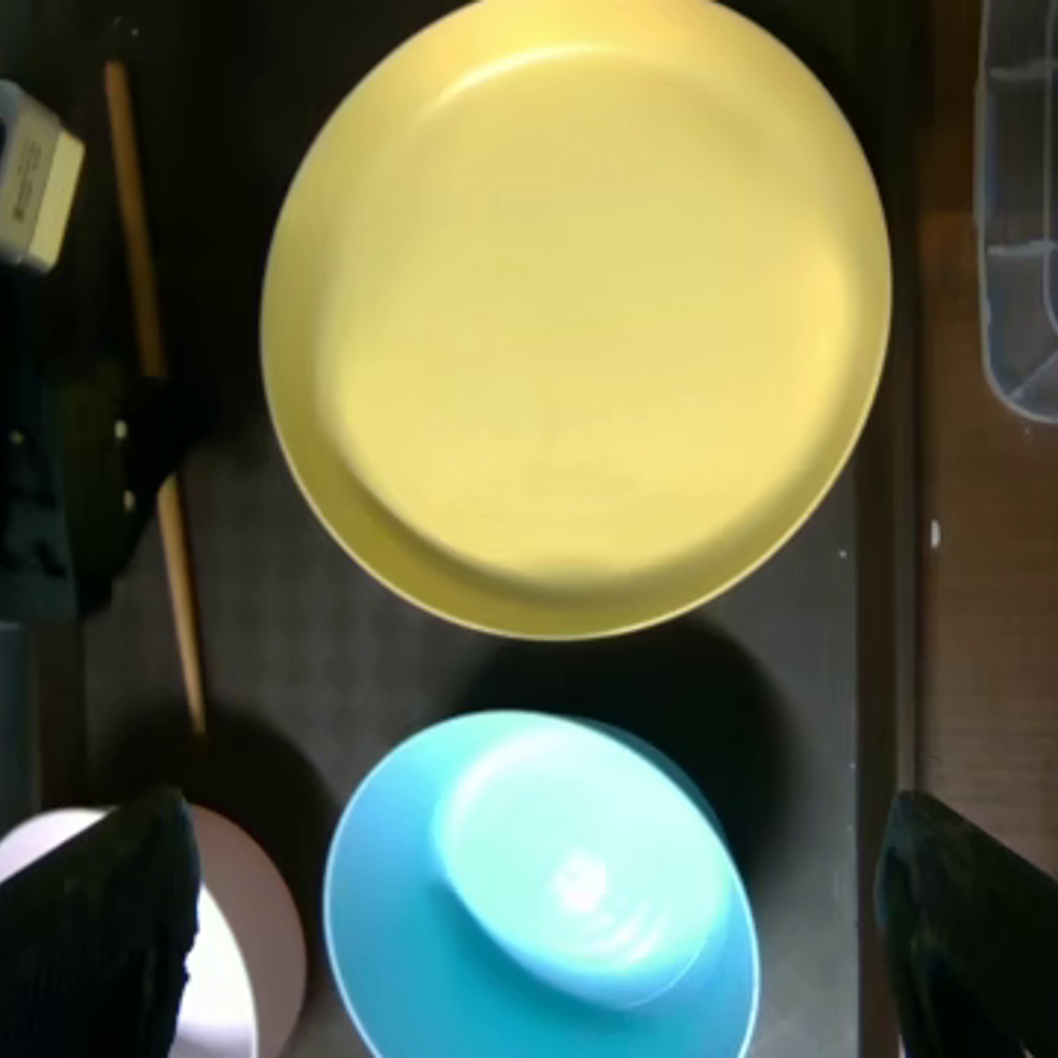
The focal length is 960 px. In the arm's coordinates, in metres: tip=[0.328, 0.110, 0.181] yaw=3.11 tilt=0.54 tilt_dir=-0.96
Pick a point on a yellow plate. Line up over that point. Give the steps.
Yellow plate: at (577, 307)
Spot straight below the gripper: (751, 645)
Gap right in the image ~ -0.050 m
Gap up in the image ~ 0.098 m
Image right, in the arm's axes = (cos(yaw), sin(yaw)) = (cos(3.11), sin(3.11)) = (-1.000, 0.032)
Image up, in the arm's axes = (-sin(yaw), cos(yaw)) = (-0.032, -1.000)
Move = gap right * image right + gap up * image up = -0.050 * (-1.000, 0.032) + 0.098 * (-0.032, -1.000) = (0.047, -0.100) m
Goal = tip + move = (0.328, 0.110) + (0.047, -0.100) = (0.375, 0.010) m
Distance to move = sqrt(0.047**2 + (-0.100)**2) = 0.110 m
Lined up before moving (within 0.02 m)? 0.110 >= 0.02, so no
